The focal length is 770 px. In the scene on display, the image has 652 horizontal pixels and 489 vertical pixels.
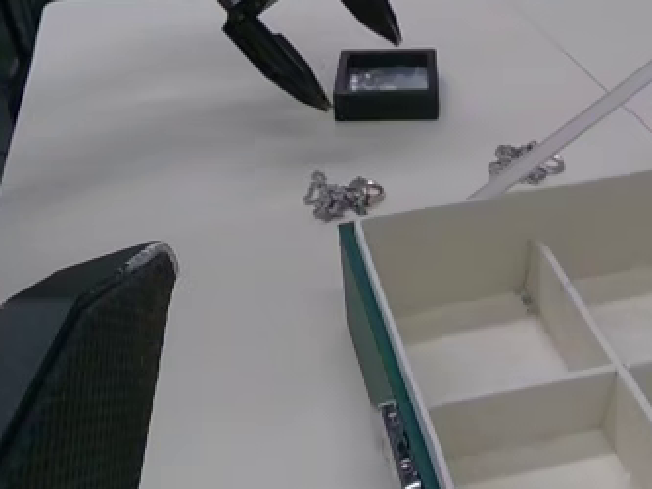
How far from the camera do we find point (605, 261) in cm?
34.9

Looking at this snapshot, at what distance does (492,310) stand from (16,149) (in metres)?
0.33

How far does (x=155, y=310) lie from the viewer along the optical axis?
98 mm

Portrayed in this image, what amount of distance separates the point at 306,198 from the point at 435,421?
0.639ft

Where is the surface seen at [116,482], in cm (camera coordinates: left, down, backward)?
(2.2, 2.6, -8.5)

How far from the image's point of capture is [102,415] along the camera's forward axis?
0.261ft

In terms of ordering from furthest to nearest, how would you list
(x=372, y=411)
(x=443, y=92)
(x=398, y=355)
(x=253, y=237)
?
1. (x=443, y=92)
2. (x=253, y=237)
3. (x=372, y=411)
4. (x=398, y=355)

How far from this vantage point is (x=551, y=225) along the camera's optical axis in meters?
0.34

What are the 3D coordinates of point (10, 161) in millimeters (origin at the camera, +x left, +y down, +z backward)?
(197, -52, -490)

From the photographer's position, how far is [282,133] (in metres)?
0.50

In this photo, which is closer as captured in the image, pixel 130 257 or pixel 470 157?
pixel 130 257

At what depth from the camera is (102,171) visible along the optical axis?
47.7 centimetres

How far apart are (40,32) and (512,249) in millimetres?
477

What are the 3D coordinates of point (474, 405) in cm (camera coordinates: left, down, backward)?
(-5.3, 5.7, -27.0)

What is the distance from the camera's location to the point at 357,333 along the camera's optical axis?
314mm

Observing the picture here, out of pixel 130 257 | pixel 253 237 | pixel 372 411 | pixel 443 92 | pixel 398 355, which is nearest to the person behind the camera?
pixel 130 257

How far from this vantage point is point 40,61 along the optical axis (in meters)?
0.60

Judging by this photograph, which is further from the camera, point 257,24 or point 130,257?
point 257,24

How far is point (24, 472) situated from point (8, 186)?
44.1 cm

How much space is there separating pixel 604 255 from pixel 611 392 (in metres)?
0.09

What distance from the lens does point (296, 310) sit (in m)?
0.37

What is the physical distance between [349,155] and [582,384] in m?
0.24

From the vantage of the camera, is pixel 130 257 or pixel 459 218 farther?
pixel 459 218
